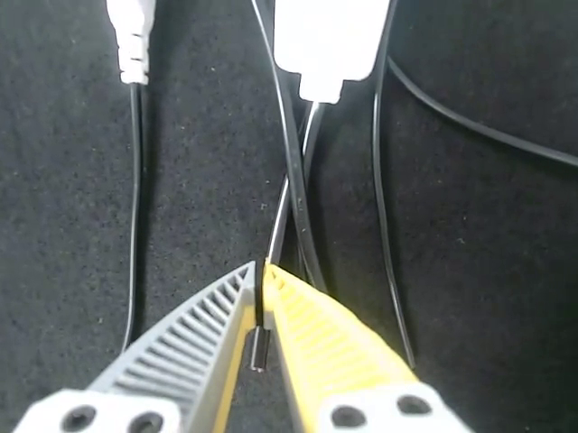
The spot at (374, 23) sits 0.11 m from the camera.
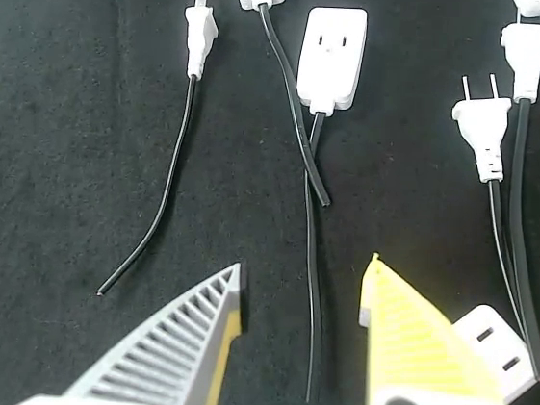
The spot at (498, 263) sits 0.19 m from the camera.
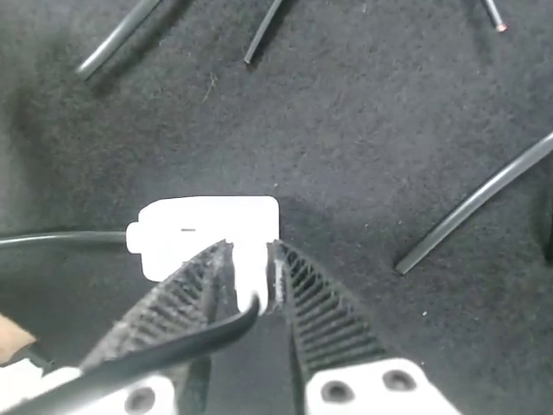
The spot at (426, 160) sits 0.14 m from the camera.
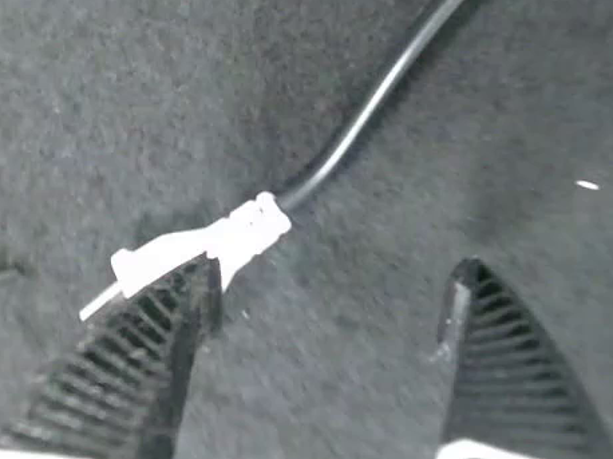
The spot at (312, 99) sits 0.12 m from the camera.
